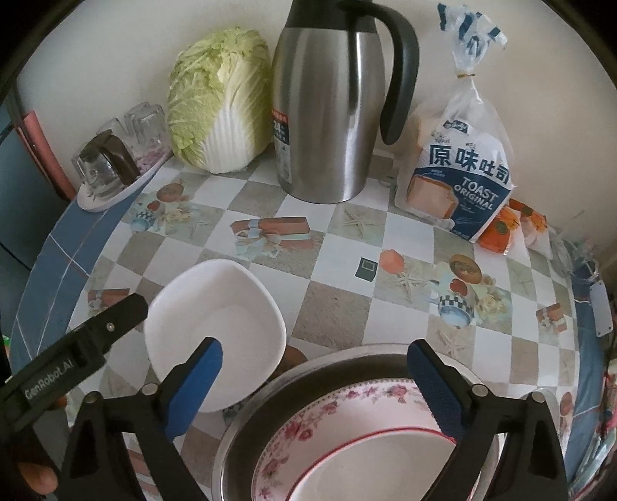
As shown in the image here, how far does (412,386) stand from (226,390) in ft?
0.443

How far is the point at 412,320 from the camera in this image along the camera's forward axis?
0.225m

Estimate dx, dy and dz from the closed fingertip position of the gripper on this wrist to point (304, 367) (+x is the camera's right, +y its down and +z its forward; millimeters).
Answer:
(-6, 28, 21)

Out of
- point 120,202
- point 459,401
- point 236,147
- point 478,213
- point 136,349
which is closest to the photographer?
point 459,401

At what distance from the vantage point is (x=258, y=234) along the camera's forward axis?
0.270 metres

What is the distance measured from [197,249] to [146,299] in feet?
0.288

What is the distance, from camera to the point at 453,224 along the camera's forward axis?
26.3 cm

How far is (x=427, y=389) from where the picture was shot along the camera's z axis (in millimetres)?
84

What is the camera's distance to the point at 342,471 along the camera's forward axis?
13.8 centimetres

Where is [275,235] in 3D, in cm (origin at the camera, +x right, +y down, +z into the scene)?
(-4.2, -4.1, 26.9)

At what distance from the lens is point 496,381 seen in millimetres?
189

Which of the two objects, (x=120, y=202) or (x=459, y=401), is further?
(x=120, y=202)

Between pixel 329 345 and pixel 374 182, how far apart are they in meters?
0.236

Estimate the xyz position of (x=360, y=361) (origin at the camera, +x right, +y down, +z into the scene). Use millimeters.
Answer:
(33, 62, 154)

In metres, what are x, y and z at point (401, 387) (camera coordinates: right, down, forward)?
(0.065, 0.085, 0.150)

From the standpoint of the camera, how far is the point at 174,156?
34.4cm

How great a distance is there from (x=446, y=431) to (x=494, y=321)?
0.232m

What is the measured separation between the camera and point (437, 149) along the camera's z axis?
0.192 meters

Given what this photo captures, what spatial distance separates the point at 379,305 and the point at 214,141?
0.882 ft

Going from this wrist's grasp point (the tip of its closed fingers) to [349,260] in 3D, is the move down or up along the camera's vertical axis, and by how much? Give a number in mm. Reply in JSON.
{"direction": "up", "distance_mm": 49}

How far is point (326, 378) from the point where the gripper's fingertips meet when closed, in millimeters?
42

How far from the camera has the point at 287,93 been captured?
0.184m

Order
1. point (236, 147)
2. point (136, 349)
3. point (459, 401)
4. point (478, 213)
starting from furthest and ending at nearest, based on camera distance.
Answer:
point (236, 147) > point (478, 213) > point (136, 349) > point (459, 401)

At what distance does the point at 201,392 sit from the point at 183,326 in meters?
0.141

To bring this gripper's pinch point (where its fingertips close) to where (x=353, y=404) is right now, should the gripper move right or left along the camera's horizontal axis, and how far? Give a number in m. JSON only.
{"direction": "right", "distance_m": 0.029}

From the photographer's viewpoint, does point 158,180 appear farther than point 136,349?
Yes

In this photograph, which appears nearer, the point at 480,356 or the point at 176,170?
the point at 480,356
